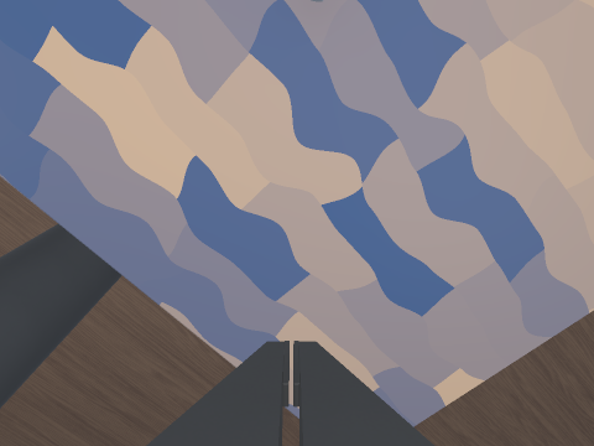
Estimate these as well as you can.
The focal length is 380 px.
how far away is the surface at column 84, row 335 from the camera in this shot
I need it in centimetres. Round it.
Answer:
120 cm
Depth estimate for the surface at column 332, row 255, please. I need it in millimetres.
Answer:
208 mm
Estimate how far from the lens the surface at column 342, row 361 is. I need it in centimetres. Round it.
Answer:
23 cm
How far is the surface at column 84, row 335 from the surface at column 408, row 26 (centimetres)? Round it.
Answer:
134 cm
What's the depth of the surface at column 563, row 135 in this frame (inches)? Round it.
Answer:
7 in
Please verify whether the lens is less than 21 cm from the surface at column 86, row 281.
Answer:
no
